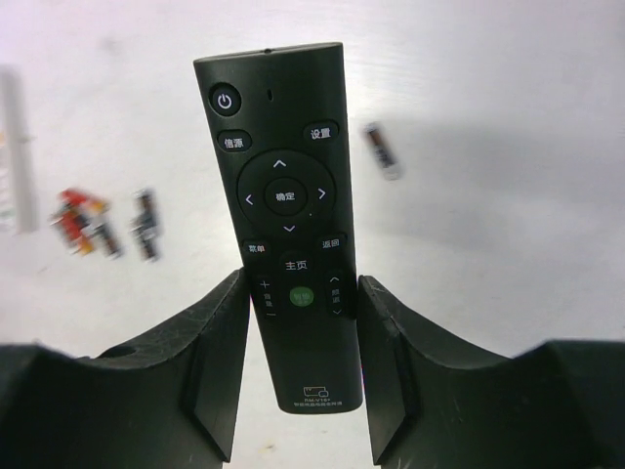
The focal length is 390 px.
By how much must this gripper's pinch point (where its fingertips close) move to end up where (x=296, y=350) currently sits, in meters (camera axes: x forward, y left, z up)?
(0.003, 0.003, -0.028)

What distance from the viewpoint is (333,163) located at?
0.373 feet

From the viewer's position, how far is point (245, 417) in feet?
1.216

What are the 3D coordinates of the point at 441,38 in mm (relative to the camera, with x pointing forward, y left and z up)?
(252, -87, 129)

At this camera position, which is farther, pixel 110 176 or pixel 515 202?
pixel 110 176

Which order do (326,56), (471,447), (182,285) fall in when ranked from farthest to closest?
(182,285)
(326,56)
(471,447)

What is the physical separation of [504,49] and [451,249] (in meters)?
0.137

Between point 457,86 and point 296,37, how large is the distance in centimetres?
11.8

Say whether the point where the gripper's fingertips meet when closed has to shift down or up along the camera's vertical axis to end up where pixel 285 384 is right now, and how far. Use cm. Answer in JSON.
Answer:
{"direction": "down", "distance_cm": 4.5}

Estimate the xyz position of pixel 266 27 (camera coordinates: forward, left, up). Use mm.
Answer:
(279, 32, 150)

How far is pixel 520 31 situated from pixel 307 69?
210 mm

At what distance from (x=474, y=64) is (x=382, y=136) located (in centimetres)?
7.4

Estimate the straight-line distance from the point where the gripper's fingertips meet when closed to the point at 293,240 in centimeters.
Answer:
2.8

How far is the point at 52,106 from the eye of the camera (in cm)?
34.3

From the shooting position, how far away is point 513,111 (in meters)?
0.251

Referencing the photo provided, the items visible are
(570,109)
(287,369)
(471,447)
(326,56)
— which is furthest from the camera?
(570,109)

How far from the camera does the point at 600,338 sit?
27.1 cm

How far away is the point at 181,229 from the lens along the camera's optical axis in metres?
0.339

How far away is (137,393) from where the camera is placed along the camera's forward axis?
51mm

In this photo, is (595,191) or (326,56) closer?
(326,56)

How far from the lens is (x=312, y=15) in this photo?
10.59 inches

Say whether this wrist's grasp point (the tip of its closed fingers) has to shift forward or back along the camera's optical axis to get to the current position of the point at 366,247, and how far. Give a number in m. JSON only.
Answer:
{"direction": "forward", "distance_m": 0.150}

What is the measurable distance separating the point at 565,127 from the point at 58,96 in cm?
40.5

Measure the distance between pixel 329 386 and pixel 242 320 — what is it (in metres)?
0.059

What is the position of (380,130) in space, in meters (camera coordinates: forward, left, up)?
(0.276, -0.050, 0.074)

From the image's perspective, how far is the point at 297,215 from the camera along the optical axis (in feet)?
0.400

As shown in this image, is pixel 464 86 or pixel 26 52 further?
pixel 26 52
